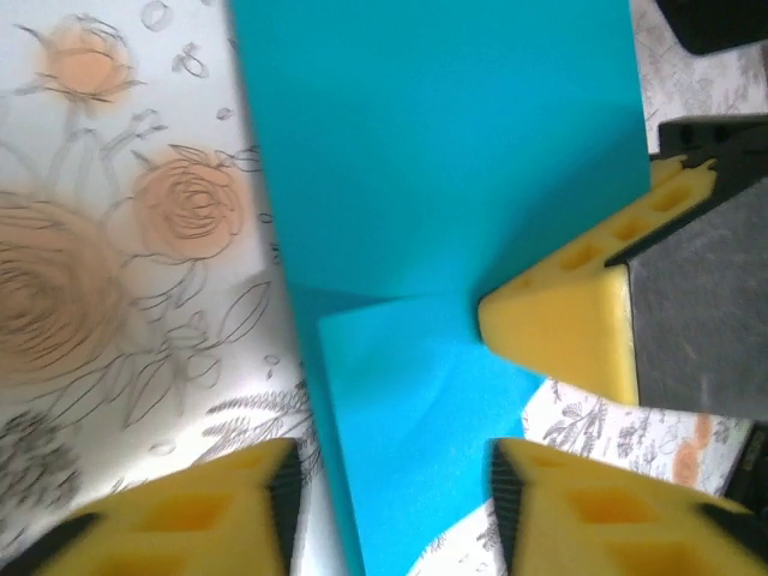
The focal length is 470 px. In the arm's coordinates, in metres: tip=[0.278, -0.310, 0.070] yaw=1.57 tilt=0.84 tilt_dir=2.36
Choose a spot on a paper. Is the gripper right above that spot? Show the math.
Paper: at (444, 143)
Where the gripper would land: (284, 424)
Offset right in the picture ~ 0.035 m
Offset up in the picture ~ 0.081 m
Picture right, in the arm's axes = (cos(yaw), sin(yaw)) = (cos(1.57), sin(1.57)) = (0.001, 1.000)
Picture up, in the arm's axes = (-sin(yaw), cos(yaw)) = (-1.000, 0.001)
Move = offset right * picture right + offset up * picture up = 0.035 * (0.001, 1.000) + 0.081 * (-1.000, 0.001) = (-0.081, 0.035) m
Goal = tip + move = (0.278, -0.310) + (-0.081, 0.035) = (0.197, -0.275) m
Distance to move = sqrt((-0.081)**2 + 0.035**2) = 0.088 m
Lined up (within 0.02 m)? 0.088 >= 0.02, so no
